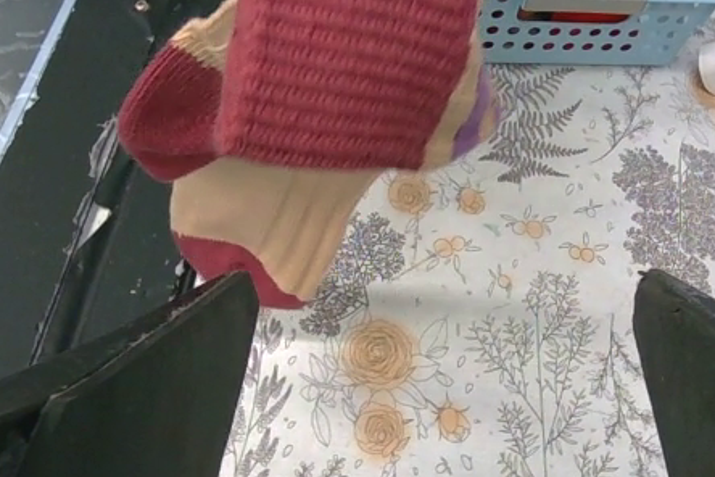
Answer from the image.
Forward distance along the gripper's axis, fingertips to the light blue basket at (609, 16)?
Answer:
about 31.7 centimetres
How far to the left or right of where the gripper is pointing is the light blue basket at (609, 16)?
Answer:
11.2 centimetres to the right
